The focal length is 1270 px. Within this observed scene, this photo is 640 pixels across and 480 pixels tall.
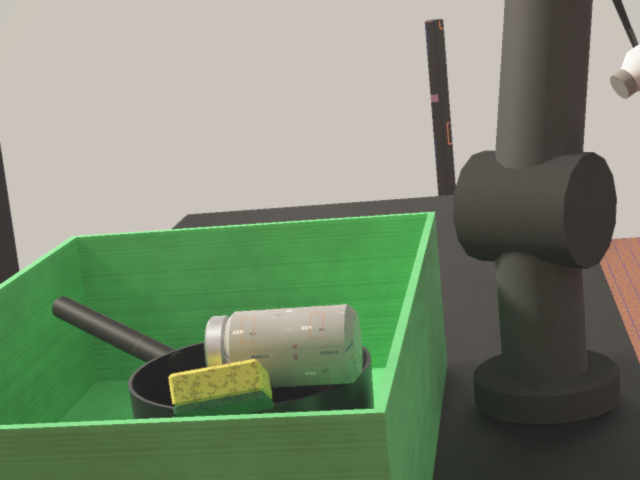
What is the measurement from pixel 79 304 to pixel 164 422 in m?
0.45

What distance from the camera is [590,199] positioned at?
1163 millimetres

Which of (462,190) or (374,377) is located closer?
(462,190)

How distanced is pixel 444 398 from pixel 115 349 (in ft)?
1.25

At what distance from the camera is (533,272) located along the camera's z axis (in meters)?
1.17

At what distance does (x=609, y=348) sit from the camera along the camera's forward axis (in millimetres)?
1385

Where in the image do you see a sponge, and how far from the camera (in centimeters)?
[221,390], 85.5 centimeters

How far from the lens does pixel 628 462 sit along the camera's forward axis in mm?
1080

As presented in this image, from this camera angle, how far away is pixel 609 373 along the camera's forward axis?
120.0cm

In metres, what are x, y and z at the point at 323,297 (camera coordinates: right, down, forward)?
(0.004, 0.062, 1.370)

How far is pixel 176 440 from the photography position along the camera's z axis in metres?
0.78

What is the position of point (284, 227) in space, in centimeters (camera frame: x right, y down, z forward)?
(-3.8, -1.3, 135.8)

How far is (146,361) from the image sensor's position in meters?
1.13

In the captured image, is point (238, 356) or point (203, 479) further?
point (238, 356)

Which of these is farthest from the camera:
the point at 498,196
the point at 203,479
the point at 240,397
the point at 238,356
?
the point at 498,196

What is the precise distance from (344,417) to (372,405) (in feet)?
0.89

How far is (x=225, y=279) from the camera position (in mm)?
1380

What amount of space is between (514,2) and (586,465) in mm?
425
